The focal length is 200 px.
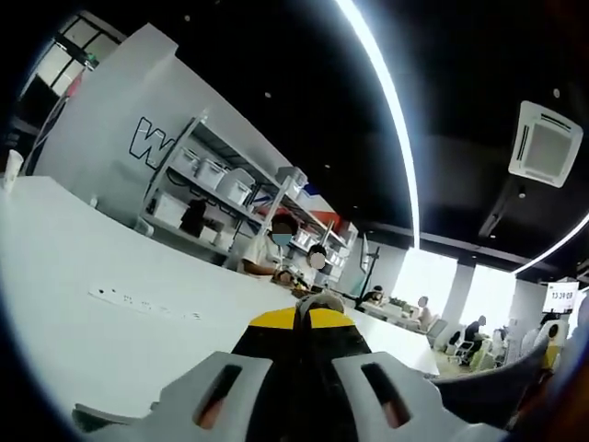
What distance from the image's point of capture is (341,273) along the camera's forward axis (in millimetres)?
5193

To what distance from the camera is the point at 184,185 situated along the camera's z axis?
89.52 inches

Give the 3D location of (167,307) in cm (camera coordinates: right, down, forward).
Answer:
(-27.7, 18.3, 31.9)

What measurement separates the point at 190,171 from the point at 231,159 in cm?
67.5

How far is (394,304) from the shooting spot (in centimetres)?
305.2

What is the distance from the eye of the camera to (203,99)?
82.96 inches

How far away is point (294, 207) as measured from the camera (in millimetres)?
3288

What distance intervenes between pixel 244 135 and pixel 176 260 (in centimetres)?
258.2

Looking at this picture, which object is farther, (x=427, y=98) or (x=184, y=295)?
(x=427, y=98)

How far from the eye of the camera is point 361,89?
68.18 inches

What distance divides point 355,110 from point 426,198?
2242 mm

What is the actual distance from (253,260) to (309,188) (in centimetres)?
280.8

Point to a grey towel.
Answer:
[317,299]

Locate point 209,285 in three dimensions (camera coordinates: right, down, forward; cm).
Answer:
(-31.8, 23.3, 62.5)

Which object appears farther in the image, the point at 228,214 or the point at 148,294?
the point at 228,214

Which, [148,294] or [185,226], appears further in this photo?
[185,226]

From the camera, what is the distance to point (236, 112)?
255.8 centimetres

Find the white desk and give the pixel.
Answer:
(111, 322)

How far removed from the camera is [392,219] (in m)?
4.403
